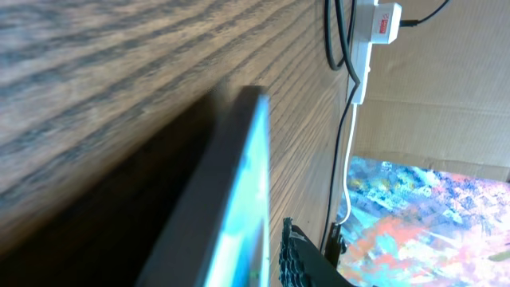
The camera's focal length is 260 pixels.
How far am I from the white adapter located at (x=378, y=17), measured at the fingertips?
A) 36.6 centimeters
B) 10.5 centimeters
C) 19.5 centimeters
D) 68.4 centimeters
A

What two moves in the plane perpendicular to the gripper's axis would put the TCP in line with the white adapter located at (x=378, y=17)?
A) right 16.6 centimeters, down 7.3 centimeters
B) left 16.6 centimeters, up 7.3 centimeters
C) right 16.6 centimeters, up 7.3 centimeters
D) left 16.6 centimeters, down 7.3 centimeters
C

